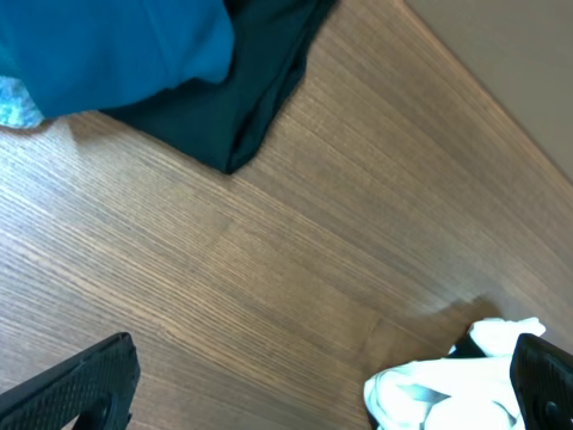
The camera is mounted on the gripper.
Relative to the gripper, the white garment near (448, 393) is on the right.
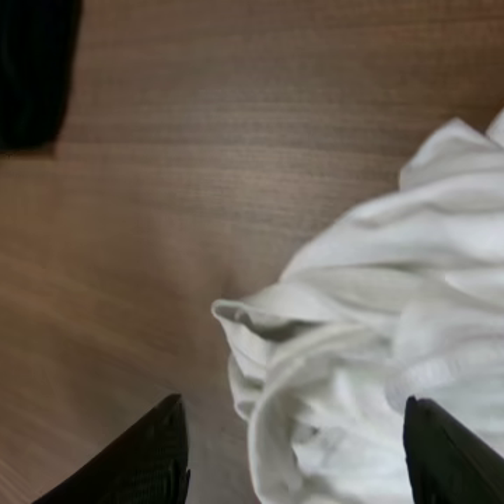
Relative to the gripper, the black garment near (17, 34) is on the left.
